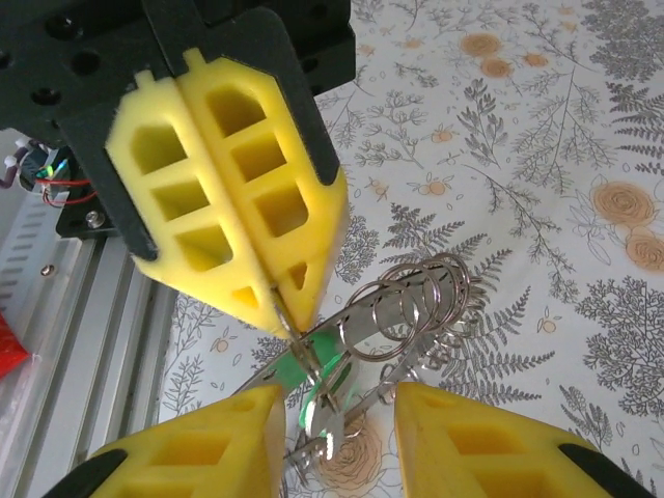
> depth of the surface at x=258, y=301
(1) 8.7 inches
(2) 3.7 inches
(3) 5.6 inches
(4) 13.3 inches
(2) 3.7 inches
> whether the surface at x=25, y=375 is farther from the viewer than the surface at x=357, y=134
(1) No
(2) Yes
(1) No
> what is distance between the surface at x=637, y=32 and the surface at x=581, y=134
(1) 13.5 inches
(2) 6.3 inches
(2) 6.3 inches
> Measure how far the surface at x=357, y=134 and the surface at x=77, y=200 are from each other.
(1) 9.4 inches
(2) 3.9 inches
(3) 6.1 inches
(1) 9.4 inches
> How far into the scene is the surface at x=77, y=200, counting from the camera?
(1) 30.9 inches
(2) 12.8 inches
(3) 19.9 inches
(2) 12.8 inches
